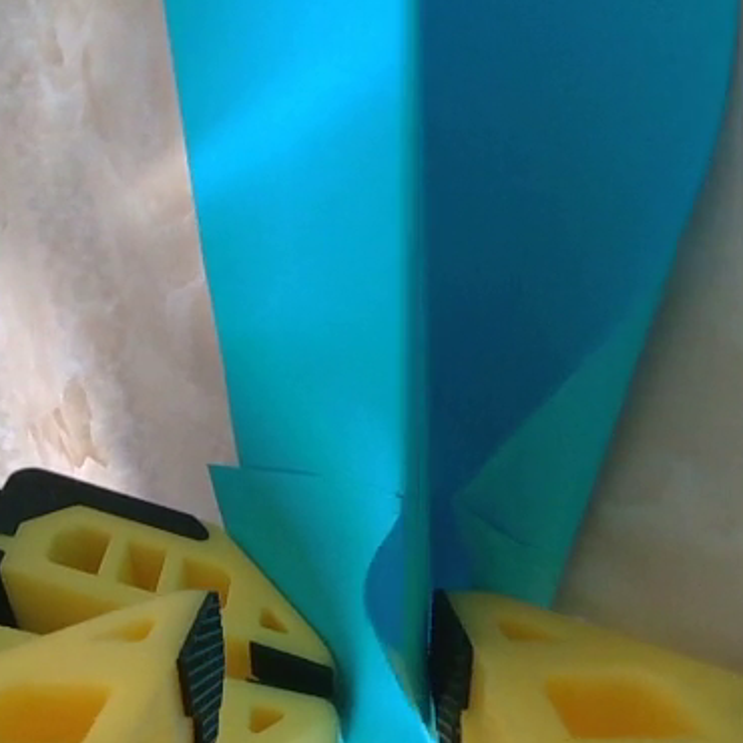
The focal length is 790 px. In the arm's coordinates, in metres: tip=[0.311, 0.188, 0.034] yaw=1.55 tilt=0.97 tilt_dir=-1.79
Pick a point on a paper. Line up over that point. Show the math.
Paper: pixel (486, 141)
Going straight down, the gripper lands at: (483, 557)
Offset right in the picture ~ -0.001 m
Offset up in the picture ~ 0.055 m
Picture right, in the arm's axes = (cos(yaw), sin(yaw)) = (cos(1.55), sin(1.55)) = (0.021, 1.000)
Picture up, in the arm's axes = (-sin(yaw), cos(yaw)) = (-1.000, 0.021)
Move = offset right * picture right + offset up * picture up = -0.001 * (0.021, 1.000) + 0.055 * (-1.000, 0.021) = (-0.055, 0.000) m
Target = tip + move = (0.311, 0.188) + (-0.055, 0.000) = (0.256, 0.188) m
Length of the move = sqrt((-0.055)**2 + 0.000**2) = 0.055 m
Lined up already (within 0.02 m)? 0.055 >= 0.02, so no
